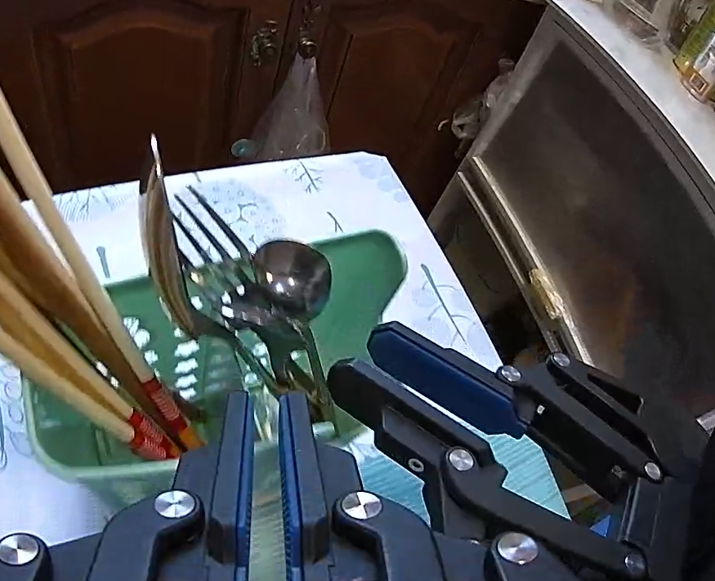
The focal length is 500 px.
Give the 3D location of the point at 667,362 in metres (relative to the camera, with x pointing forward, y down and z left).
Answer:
(0.579, 0.094, -0.417)

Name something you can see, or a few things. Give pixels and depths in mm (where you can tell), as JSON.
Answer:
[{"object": "steel appliance", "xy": [587, 217], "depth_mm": 682}, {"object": "thin spoon handle", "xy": [317, 368]}, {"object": "green utensil holder", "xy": [346, 266], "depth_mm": 190}, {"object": "large spoon", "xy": [155, 217]}, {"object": "small spoon", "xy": [292, 276], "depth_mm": 157}, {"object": "fork", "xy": [211, 234]}]

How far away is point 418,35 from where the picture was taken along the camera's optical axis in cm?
67.3

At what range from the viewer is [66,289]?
12.6 centimetres

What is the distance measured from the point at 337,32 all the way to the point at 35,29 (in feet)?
1.26

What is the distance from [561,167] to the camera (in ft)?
2.33

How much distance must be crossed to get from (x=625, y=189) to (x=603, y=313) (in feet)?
0.59

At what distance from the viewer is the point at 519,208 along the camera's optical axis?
2.674 ft

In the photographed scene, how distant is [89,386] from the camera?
0.432ft

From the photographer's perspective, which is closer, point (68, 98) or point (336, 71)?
point (68, 98)

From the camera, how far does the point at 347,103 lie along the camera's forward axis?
739mm

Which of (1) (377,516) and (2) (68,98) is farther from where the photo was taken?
(2) (68,98)

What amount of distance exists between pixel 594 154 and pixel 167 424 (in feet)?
2.21

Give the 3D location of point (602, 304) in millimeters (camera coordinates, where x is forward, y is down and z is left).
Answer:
(678, 21, -360)

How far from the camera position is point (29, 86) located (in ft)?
1.60

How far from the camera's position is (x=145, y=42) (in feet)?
1.70

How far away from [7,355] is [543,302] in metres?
0.76

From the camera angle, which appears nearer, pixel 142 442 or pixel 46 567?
pixel 46 567
